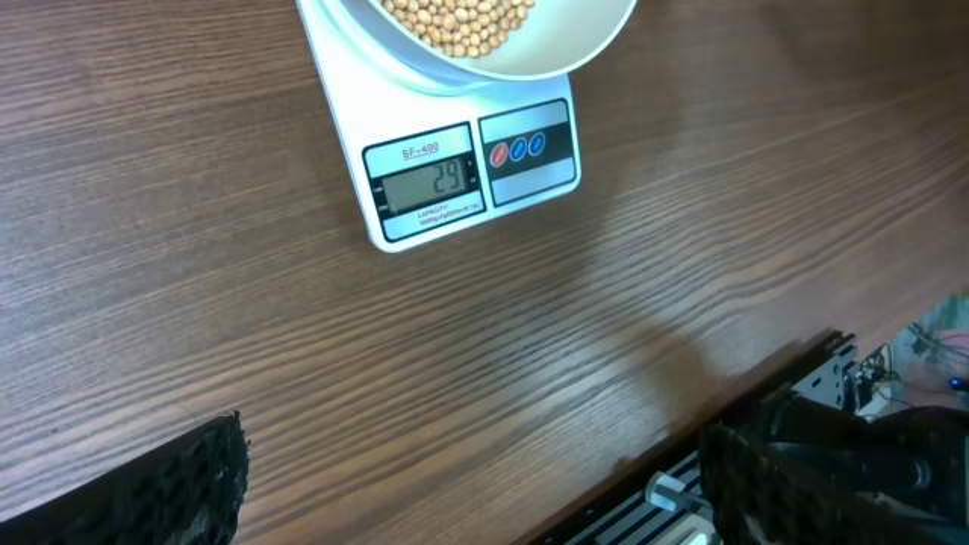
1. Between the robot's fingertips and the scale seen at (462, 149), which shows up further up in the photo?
The scale seen at (462, 149).
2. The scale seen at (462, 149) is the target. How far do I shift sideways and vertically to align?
Left by 1.3 centimeters and up by 1.1 centimeters.
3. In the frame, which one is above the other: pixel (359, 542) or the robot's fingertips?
The robot's fingertips.
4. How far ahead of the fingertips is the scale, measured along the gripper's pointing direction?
22.2 centimeters.
